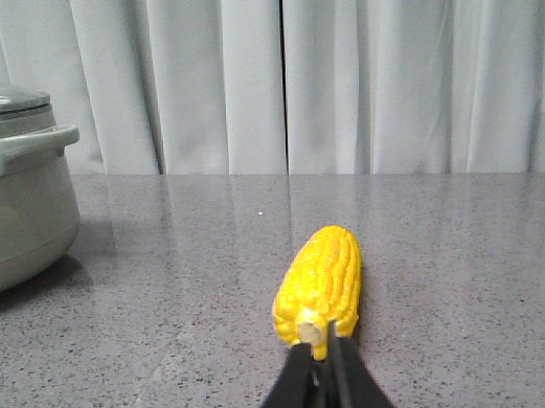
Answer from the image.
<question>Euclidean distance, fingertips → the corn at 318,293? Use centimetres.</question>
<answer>Approximately 17.7 cm.</answer>
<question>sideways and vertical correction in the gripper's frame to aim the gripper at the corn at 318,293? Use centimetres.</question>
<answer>Left: 0.2 cm; down: 6.1 cm.</answer>
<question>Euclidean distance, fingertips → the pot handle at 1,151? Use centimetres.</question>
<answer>Approximately 32.9 cm.</answer>
